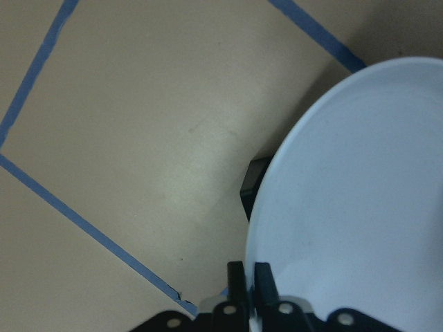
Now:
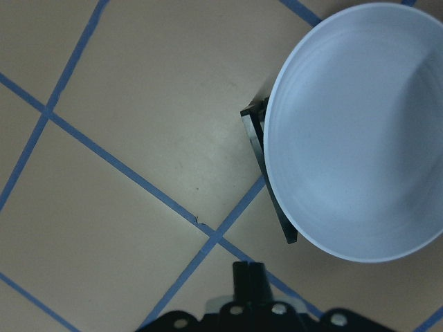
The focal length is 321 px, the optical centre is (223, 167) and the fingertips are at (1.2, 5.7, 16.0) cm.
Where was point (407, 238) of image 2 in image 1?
out of view
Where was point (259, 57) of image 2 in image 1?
[268, 100]
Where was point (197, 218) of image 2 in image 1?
[180, 295]
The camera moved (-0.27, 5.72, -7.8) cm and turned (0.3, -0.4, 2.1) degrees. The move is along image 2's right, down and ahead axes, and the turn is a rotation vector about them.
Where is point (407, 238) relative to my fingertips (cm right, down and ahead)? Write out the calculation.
In image 1: out of view, so can't triangulate
Depth ~ 27.1 cm
Right of the camera = (x - centre x) * depth / focal length = (407 - 223) * 27.1 / 321 = 15.5 cm
Down from the camera = (y - centre y) * depth / focal length = (238 - 167) * 27.1 / 321 = 6.0 cm
From the fingertips = (right, down, depth) - fingertips = (15.5, 6.0, 27.1) - (1.2, 5.7, 16.0) = (14.3, 0.3, 11.1) cm
Between the fingers? no
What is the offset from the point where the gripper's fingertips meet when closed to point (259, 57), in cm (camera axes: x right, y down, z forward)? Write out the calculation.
In image 1: (268, 100)
Lens distortion: small
With the camera's turn undone = (268, 100) rotated by (-0.3, 0.4, -2.1) degrees = (268, 100)
Shift in y = 100 - 57 = 43 px
Pixels from centre = 100 - 167 = -67 px
Depth = (focal length * move down - pixels from centre * move ahead) / shift = (321 * 5.72 - (-67) * (-7.8)) / 43 = (1836.12 - 522.6) / 43 = 1313.52 / 43 = 30.5 cm
Right of the camera = (x - centre x) * depth / focal length = (259 - 223) * 30.5 / 321 = 3.4 cm
Down from the camera = (y - centre y) * depth / focal length = (57 - 167) * 30.5 / 321 = -10.5 cm
From the fingertips = (right, down, depth) - fingertips = (3.4, -10.5, 30.5) - (1.2, 5.7, 16.0) = (2.2, -16.2, 14.5) cm
Between the fingers? no
